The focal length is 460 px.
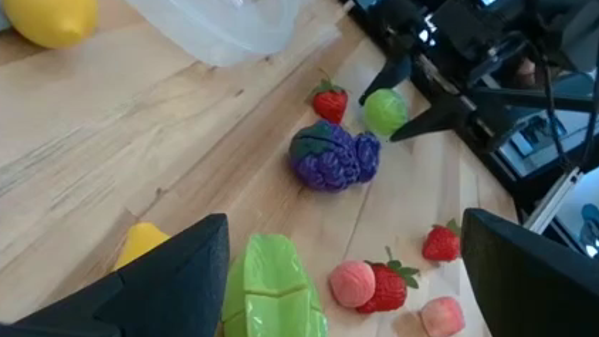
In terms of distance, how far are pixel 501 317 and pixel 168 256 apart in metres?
0.064

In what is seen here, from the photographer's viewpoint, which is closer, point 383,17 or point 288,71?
point 288,71

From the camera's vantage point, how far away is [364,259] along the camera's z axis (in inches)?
13.77

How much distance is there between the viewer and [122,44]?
0.290 metres

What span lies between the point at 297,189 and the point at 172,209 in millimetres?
112

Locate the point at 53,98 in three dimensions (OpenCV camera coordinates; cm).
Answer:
(-12.6, -3.6, 23.2)

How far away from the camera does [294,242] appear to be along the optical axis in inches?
12.01

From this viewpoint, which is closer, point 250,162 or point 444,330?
point 250,162

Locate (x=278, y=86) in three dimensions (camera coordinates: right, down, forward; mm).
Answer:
(-18, -73, 402)

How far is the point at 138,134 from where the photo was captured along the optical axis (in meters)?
0.260

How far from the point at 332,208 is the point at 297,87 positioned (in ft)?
0.420

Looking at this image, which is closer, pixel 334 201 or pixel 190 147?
pixel 190 147

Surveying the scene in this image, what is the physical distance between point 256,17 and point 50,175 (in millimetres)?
275

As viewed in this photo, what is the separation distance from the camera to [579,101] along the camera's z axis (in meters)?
0.683

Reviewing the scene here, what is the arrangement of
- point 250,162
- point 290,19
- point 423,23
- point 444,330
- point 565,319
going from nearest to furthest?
point 565,319, point 250,162, point 444,330, point 290,19, point 423,23

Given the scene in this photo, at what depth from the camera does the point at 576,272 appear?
7.2 centimetres

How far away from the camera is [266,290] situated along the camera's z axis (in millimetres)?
218

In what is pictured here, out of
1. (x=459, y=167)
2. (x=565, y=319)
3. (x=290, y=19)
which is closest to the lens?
(x=565, y=319)

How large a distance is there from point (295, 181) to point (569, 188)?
2.018ft

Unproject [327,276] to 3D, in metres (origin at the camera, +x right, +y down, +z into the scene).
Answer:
(0.018, 0.072, 0.309)

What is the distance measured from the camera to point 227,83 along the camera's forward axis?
34.9 cm

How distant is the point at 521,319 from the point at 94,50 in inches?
10.50

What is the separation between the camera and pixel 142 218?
0.762 feet
